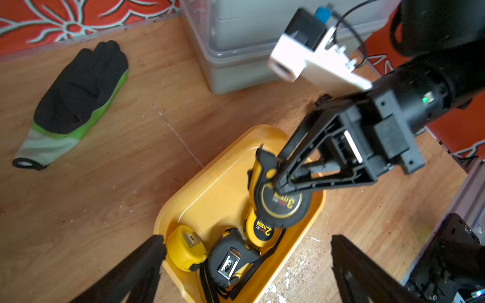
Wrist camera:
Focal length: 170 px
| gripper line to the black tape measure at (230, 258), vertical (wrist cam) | 15.2 centimetres down |
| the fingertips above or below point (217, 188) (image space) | below |
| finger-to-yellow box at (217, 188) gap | 21.5 centimetres |
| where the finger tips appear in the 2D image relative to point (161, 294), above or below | above |
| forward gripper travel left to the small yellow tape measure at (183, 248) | 7.6 centimetres |
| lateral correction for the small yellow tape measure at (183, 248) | 7.7 centimetres left |
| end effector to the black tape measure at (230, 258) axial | 8.7 centimetres |
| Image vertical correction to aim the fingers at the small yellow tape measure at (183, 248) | down |
